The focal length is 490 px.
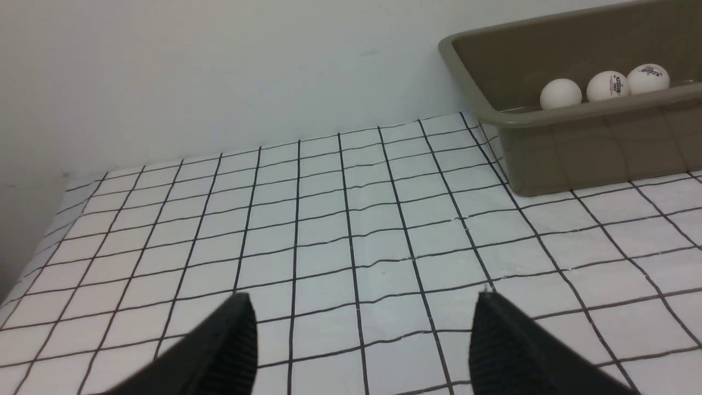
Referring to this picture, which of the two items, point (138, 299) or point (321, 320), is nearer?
point (321, 320)

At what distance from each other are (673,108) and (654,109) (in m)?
0.014

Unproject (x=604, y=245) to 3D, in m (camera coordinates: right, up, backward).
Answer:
(0.180, -0.030, -0.357)

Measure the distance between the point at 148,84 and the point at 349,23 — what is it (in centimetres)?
22.8

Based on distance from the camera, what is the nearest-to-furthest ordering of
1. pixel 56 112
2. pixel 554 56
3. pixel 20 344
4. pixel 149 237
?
pixel 20 344 < pixel 149 237 < pixel 554 56 < pixel 56 112

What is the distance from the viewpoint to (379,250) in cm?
39.6

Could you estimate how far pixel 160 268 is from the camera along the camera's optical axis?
427 mm

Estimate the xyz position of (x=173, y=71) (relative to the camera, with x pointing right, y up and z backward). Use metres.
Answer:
(-0.194, 0.143, -0.534)

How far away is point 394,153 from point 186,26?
0.820 feet

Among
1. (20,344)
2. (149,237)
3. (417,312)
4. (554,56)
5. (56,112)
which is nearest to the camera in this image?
(417,312)

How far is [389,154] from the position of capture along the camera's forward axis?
1.714ft

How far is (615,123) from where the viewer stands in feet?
1.176

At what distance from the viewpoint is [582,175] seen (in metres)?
0.401

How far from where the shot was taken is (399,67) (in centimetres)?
54.2

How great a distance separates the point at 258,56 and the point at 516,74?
274mm

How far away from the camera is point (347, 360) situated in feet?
1.029

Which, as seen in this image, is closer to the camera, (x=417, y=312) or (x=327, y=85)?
(x=417, y=312)

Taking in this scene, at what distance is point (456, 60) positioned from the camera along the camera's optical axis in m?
0.461

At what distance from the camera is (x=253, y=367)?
0.374ft

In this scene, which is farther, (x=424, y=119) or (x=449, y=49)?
(x=424, y=119)

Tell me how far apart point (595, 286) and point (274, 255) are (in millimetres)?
241

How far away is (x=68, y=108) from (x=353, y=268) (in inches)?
15.48

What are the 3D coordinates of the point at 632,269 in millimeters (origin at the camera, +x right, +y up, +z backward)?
(187, -44, -334)
